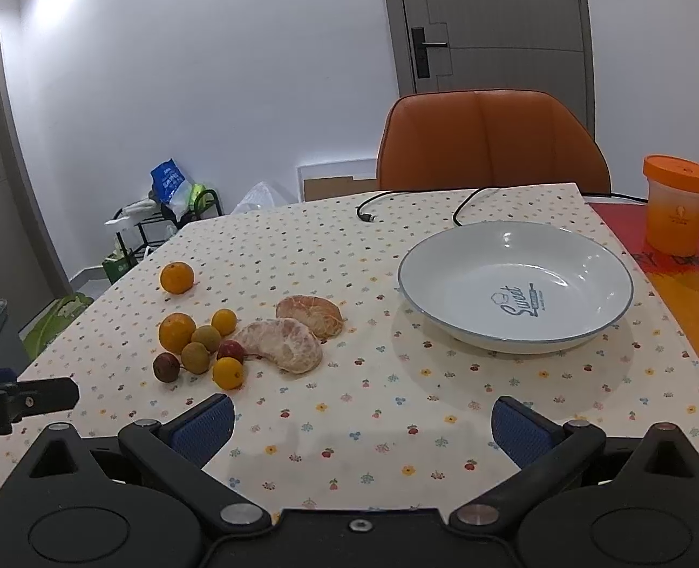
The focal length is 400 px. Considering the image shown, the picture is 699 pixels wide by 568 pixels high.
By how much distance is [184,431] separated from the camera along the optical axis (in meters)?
0.097

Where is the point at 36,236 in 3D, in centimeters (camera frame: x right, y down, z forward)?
(-215.3, -35.1, 213.9)

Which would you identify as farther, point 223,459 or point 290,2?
point 290,2

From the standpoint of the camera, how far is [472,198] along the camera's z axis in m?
0.584

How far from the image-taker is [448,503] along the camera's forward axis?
0.632 ft

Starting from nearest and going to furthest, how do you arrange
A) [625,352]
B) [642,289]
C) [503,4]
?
[625,352] → [642,289] → [503,4]

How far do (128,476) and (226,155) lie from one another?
204.3 centimetres

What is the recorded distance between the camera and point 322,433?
25.2 centimetres

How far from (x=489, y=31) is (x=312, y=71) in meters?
0.799

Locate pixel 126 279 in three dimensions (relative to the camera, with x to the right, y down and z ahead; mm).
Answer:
(-337, -9, 541)

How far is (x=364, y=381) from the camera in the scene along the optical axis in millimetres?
291

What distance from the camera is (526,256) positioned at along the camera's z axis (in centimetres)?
38.5

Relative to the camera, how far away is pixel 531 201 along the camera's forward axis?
54.9 cm

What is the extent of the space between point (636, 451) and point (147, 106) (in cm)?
233.1

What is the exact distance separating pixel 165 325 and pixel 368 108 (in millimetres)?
1592

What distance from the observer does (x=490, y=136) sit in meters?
0.736

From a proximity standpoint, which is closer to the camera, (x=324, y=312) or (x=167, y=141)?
(x=324, y=312)

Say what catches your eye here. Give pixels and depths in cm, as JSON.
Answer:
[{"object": "empty white bowl", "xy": [515, 284], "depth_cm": 36.2}, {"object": "orange-lidded jar", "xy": [677, 203], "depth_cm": 34.1}]
